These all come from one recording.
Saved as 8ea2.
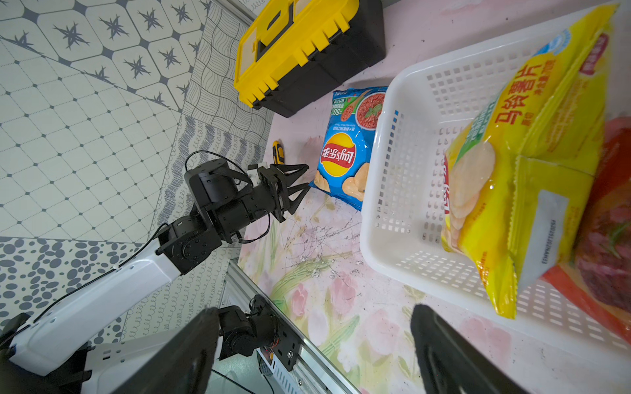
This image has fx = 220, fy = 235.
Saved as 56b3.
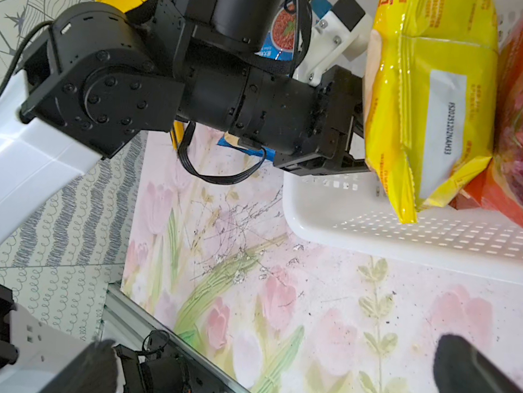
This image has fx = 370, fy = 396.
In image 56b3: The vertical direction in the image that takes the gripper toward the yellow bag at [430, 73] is up.
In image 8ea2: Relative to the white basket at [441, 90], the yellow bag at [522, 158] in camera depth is closer.
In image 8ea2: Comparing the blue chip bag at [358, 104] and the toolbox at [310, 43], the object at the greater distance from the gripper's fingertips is the toolbox.
